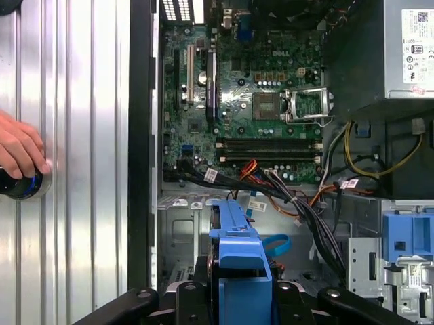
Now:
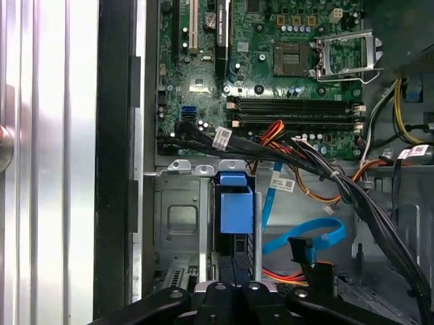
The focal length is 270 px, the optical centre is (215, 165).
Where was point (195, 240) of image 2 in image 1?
[192, 247]
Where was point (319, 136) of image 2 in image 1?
[287, 167]
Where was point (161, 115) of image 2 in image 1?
[166, 152]
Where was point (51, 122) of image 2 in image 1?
[81, 158]
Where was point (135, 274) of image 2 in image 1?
[152, 273]
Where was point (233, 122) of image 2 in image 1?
[221, 158]
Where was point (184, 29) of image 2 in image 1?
[183, 85]
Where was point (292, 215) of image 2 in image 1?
[268, 227]
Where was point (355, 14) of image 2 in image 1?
[315, 71]
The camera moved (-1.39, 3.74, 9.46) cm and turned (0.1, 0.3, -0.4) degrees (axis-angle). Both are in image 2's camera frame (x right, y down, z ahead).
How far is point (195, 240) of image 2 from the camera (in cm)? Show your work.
In image 1: (192, 247)
Lens distortion: small
Without the rotation = (192, 247) rotated by (-0.1, -0.3, 0.4) degrees = (190, 247)
Disparity in y = 247 - 240 = 7 px, too small to triangulate
Depth ≈ 32.6 cm
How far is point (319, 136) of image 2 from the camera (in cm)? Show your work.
In image 1: (287, 167)
Lens distortion: small
Without the rotation = (287, 167) rotated by (-0.1, -0.3, 0.4) degrees = (285, 168)
Disparity in x = 285 - 319 = -34 px
Pixels from centre = 285 - 215 = 70 px
Depth = (focal length × move right - pixels from centre × move ahead) / disparity = (270 × (-1.39) - 70 × 9.46) / (-34) = (-375.3 - 662.2) / (-34) = -1037.5 / (-34) = 30.5 cm
